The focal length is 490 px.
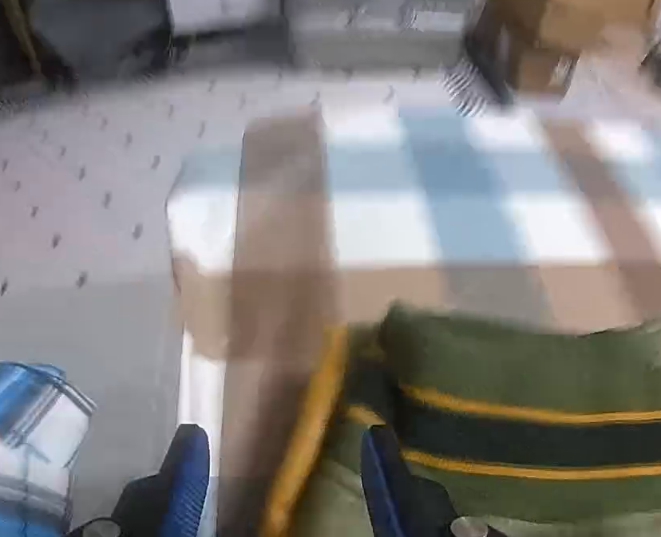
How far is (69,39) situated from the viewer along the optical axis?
1.170m

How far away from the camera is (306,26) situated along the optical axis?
3.551ft

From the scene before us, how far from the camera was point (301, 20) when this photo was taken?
1.073m

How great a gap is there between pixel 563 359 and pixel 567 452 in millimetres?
36

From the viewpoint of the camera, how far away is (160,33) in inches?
49.10

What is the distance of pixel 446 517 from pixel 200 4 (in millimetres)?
1381

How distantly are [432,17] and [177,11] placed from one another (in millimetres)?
664

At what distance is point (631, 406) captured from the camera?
0.162 meters

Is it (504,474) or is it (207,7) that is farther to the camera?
(207,7)

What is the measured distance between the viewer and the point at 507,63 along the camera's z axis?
1156 millimetres

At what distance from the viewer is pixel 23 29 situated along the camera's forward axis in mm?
1112

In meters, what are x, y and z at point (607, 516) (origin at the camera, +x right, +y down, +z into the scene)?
(0.106, 0.089, 0.147)

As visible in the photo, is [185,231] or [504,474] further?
[185,231]

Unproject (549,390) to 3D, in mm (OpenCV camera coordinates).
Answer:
(82, 43, 167)

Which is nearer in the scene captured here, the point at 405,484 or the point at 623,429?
the point at 405,484

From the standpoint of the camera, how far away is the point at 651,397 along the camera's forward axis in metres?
0.163

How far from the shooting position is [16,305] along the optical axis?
204mm

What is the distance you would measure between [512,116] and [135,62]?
1.222 metres

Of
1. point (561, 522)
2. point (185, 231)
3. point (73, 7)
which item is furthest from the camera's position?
point (73, 7)

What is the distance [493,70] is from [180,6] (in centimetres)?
85.2

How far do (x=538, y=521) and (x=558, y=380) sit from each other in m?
0.052

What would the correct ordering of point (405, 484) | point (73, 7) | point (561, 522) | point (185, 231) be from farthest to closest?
point (73, 7) → point (185, 231) → point (561, 522) → point (405, 484)

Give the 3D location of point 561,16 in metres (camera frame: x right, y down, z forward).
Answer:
(0.560, -0.615, 0.991)
